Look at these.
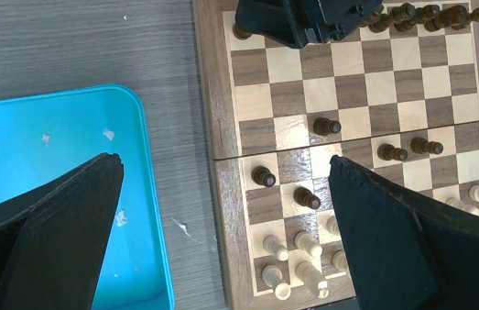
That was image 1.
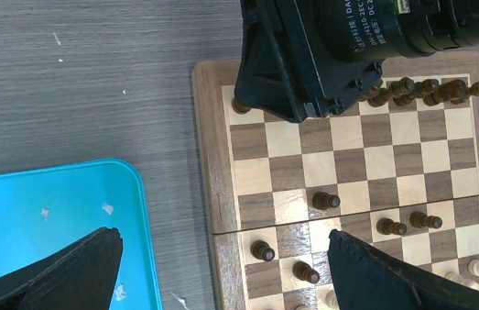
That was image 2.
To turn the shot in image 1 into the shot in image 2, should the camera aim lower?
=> No
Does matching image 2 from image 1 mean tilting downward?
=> No
